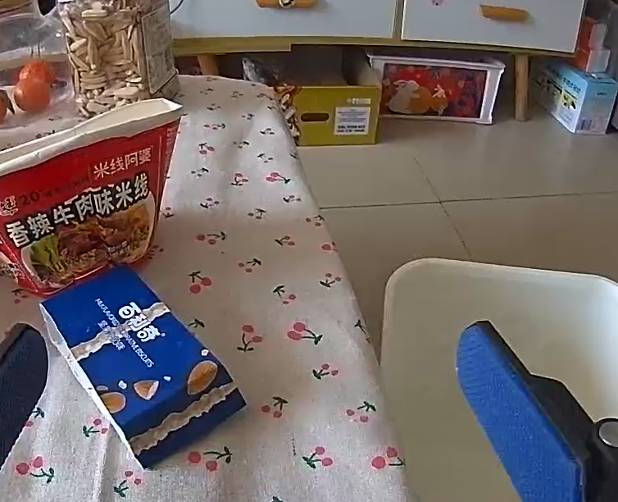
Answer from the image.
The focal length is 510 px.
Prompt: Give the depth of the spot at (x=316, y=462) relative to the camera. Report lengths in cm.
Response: Roughly 21 centimetres

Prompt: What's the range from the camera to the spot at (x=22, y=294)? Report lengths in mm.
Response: Roughly 262 millimetres

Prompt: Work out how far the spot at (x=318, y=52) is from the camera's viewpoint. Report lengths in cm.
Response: Roughly 116 centimetres

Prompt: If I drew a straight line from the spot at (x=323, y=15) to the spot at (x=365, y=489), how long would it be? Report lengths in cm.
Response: Roughly 93 centimetres

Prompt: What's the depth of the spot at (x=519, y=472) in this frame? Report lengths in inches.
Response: Roughly 3 inches

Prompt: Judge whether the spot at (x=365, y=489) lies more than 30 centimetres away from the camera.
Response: Nope

